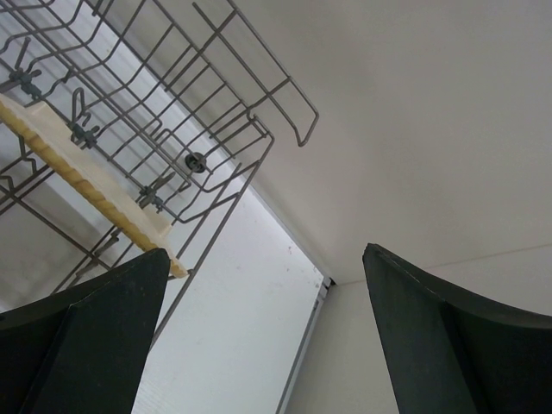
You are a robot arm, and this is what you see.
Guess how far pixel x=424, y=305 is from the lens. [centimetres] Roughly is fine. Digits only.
9
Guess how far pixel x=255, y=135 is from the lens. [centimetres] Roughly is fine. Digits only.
56
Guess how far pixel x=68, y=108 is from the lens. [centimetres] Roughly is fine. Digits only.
42
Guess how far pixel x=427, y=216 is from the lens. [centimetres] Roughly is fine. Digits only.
56
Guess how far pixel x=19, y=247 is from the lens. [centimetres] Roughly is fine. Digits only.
36
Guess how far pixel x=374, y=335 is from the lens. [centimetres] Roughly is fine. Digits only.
60
